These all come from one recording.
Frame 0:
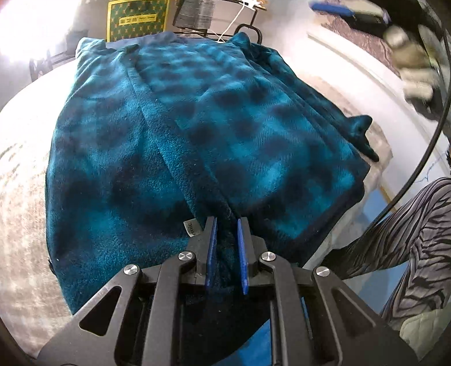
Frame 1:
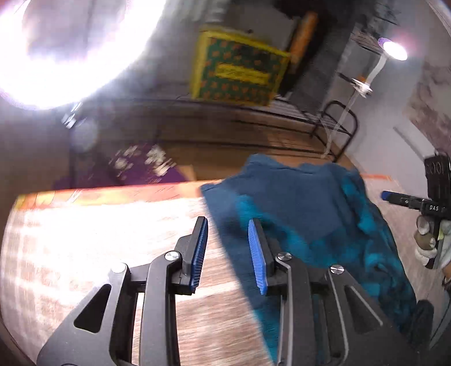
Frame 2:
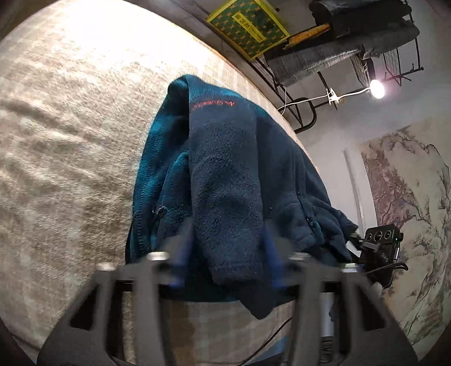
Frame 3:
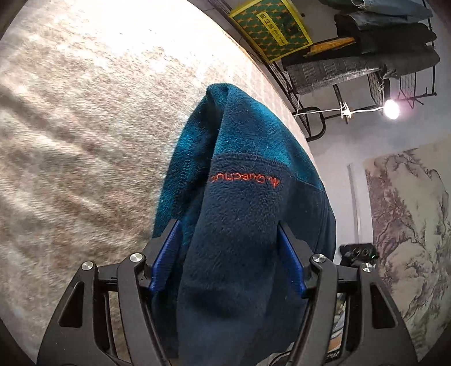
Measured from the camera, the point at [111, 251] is 8.9 cm away.
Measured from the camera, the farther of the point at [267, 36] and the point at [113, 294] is the point at [267, 36].
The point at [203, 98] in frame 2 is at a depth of 14.4 cm.
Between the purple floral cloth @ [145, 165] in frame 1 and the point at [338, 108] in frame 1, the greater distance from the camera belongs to the point at [338, 108] in frame 1.
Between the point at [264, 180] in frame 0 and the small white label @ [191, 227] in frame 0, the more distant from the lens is the point at [264, 180] in frame 0.
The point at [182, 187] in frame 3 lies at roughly 12.8 cm from the camera.
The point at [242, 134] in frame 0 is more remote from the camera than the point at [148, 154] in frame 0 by 5.0 cm.
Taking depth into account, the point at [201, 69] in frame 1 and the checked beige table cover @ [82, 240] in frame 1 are 61.0 cm apart.
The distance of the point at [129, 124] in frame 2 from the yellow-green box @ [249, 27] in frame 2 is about 83.7 cm.
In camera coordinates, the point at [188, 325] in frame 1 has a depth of 11.6 cm.
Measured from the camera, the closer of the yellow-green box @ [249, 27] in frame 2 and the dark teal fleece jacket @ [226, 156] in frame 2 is the dark teal fleece jacket.
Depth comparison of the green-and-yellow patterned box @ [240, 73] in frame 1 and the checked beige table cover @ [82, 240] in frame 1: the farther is the green-and-yellow patterned box.
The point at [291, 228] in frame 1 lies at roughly 19.7 cm from the camera.
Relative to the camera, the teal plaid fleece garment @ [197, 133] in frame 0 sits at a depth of 17.0 cm.
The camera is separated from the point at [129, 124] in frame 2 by 15.7 cm.
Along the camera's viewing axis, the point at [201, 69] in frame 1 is 52.6 cm out.
